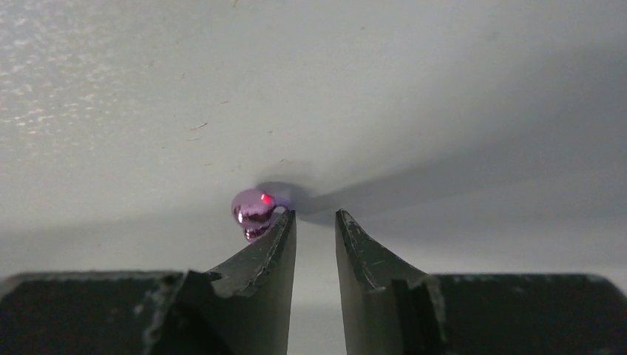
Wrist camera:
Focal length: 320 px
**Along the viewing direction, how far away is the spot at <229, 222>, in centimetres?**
16.1 centimetres

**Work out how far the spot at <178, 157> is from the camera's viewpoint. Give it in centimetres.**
14.2 centimetres

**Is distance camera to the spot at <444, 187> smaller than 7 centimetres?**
no

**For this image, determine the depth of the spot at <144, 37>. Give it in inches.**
4.5 inches

